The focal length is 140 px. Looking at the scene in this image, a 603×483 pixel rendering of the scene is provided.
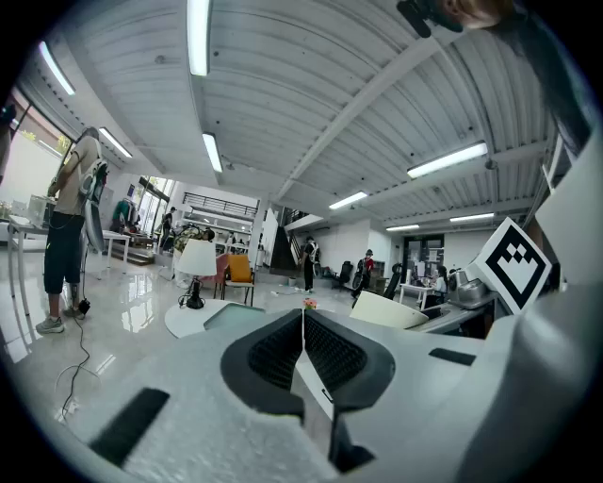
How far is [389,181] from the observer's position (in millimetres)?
2714

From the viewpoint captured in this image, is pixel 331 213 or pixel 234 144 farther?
pixel 331 213

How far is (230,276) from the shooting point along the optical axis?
2.156 m

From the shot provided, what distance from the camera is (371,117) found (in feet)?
4.592

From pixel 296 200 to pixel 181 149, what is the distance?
11.637ft

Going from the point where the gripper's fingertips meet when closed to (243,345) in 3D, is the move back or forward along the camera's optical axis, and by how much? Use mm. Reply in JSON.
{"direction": "back", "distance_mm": 53}

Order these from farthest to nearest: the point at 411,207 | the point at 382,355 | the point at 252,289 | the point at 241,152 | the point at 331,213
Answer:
1. the point at 331,213
2. the point at 411,207
3. the point at 241,152
4. the point at 252,289
5. the point at 382,355

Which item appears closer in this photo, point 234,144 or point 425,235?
point 234,144

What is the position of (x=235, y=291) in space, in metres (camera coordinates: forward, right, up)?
(2.917, -1.507, -1.116)

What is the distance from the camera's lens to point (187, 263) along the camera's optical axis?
0.564 metres

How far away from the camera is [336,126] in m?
1.591

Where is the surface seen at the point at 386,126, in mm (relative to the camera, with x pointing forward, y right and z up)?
(1473, 1153, 1567)

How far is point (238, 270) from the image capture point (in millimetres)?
2180

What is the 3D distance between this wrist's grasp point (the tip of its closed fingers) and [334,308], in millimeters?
3203

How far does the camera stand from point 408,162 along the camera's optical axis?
78.82 inches

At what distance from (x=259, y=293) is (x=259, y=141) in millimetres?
3130

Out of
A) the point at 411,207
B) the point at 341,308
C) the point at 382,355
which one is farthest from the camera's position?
the point at 411,207

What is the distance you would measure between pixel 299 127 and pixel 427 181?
101.69 inches

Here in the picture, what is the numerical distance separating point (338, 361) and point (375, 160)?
295.3cm

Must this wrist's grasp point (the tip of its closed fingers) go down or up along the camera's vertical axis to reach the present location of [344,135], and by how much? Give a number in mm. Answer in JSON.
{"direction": "up", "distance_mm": 1659}

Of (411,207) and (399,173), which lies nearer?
(399,173)

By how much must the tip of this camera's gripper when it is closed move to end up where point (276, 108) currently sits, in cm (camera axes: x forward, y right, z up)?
(139.7, -36.1, 184.8)

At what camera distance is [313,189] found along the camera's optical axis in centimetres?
376.5

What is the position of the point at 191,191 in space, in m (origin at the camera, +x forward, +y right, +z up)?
(4.196, -3.962, 1.793)

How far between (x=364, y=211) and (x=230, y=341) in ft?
16.624

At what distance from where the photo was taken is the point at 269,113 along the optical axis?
62.52 inches

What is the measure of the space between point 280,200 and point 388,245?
4.372 metres
